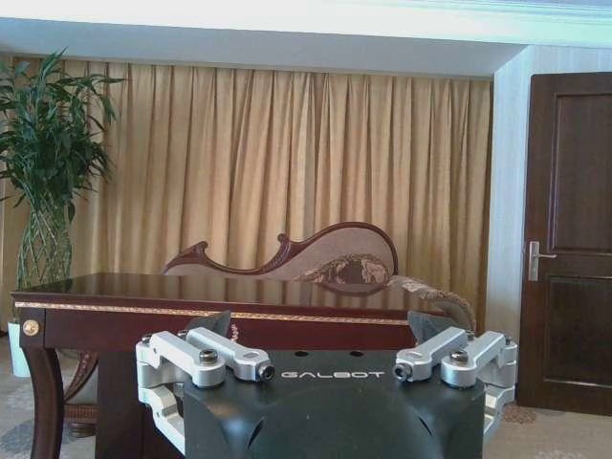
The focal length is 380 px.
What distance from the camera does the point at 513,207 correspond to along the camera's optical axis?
8.062 feet

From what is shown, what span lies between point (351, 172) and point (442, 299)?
1.693 meters

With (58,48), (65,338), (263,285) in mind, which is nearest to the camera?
(65,338)

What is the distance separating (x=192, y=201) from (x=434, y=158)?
2.105m

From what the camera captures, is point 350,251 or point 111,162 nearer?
point 350,251

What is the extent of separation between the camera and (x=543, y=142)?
2.248 m

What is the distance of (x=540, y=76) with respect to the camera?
2252 millimetres

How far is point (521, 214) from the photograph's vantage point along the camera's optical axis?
236.1cm

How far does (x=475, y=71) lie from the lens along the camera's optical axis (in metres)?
2.842

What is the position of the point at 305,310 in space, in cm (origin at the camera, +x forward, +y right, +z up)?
(101.5, 0.9, -21.3)

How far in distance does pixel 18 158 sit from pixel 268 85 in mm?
1883

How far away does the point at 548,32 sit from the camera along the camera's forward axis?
2376mm

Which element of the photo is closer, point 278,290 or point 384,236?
point 278,290

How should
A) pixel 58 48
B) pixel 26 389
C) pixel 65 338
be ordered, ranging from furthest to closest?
pixel 58 48, pixel 26 389, pixel 65 338

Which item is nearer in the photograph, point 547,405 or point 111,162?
point 547,405

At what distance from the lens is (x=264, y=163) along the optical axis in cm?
316.8

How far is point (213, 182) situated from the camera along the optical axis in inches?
124.57

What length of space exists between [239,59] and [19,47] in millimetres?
1653

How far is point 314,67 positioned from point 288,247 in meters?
1.523

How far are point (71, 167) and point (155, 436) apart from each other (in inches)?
71.55

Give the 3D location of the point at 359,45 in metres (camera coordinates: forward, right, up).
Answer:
(2.518, 0.385, 1.261)

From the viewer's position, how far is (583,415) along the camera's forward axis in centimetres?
215.7

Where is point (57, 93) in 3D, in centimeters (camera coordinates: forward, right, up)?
(251.4, -165.7, 94.1)
